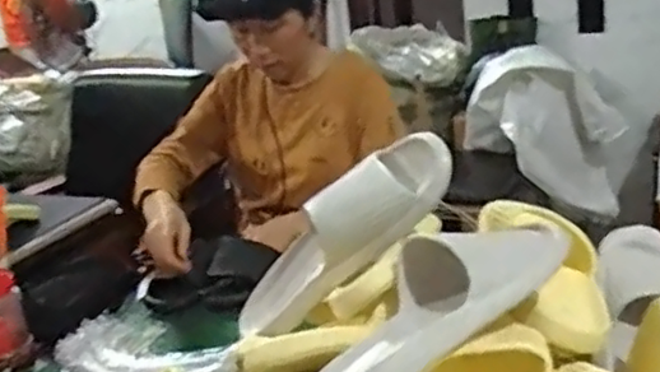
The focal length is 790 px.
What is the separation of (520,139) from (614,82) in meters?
0.53

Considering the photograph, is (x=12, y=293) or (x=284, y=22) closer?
(x=12, y=293)

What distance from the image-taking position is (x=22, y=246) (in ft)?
4.25

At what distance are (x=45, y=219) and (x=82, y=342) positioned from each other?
1.089ft

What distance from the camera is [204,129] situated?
150.2 cm

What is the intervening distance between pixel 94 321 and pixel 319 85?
0.56 m

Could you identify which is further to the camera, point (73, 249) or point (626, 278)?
point (73, 249)

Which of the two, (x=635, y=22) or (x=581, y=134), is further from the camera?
(x=635, y=22)

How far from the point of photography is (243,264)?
1237 millimetres

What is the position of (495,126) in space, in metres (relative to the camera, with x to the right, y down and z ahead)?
(0.449, -0.161, 2.151)

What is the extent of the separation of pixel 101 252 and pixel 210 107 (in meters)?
0.34

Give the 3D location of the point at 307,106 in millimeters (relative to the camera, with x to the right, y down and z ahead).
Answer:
(-40, -143, 1427)

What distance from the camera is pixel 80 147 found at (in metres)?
2.00

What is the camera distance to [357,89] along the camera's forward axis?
4.662ft

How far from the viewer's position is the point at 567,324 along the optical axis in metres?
0.70

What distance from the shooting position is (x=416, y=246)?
0.69m

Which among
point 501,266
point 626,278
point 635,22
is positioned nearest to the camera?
point 501,266

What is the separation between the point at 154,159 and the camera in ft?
4.73

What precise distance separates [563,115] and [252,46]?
105.2 centimetres

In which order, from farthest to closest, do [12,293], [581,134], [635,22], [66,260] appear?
[635,22]
[581,134]
[66,260]
[12,293]

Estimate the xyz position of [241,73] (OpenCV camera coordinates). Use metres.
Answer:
(-0.163, -0.208, 1.471)

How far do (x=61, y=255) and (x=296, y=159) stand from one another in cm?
42.0

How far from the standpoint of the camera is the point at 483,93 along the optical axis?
217.3 cm
